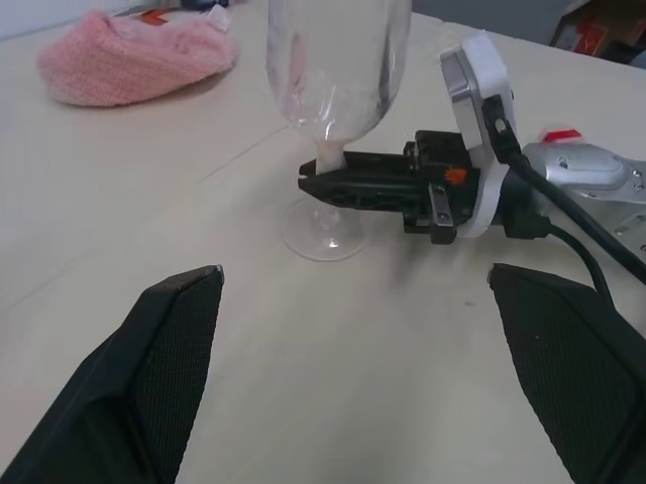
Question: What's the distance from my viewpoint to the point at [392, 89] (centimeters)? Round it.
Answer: 20 centimeters, roughly.

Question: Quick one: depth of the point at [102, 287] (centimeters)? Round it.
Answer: About 25 centimeters.

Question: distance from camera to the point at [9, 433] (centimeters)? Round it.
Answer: The camera is 19 centimeters from the point at [9, 433].

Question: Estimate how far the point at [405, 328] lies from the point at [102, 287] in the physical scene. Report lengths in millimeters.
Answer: 190 millimeters or so.

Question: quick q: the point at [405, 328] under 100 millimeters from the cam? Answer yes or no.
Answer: No.

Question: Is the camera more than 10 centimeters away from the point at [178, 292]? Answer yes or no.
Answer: No.

